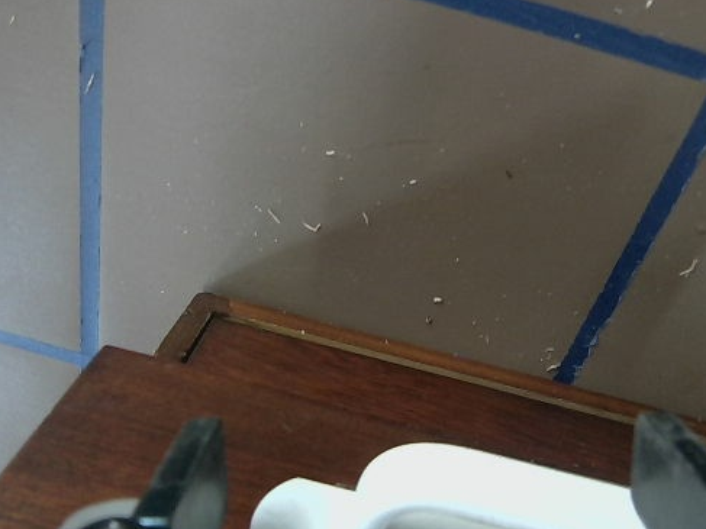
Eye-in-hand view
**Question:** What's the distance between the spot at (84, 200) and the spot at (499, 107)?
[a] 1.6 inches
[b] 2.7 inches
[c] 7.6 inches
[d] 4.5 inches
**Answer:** c

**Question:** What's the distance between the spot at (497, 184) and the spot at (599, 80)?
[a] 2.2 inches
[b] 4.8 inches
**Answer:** a

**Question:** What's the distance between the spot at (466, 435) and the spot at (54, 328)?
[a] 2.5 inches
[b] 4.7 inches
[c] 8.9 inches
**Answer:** c

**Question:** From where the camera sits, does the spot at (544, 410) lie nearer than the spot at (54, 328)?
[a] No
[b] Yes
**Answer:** b

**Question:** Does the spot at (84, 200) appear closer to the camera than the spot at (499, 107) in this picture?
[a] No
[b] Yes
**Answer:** a

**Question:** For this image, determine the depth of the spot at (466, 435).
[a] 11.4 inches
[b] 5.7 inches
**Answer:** a

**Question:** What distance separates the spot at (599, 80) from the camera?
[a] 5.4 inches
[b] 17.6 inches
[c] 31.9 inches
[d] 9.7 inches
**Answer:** d

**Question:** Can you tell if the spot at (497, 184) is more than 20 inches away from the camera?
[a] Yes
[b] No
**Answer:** b

